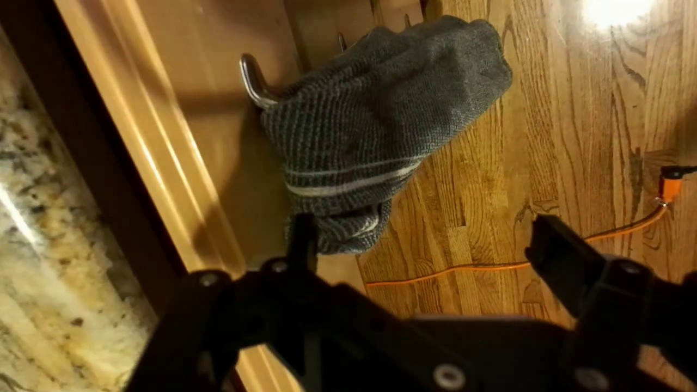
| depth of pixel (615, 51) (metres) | 0.809 |
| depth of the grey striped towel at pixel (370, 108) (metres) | 0.242 |
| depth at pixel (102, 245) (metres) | 0.150 |
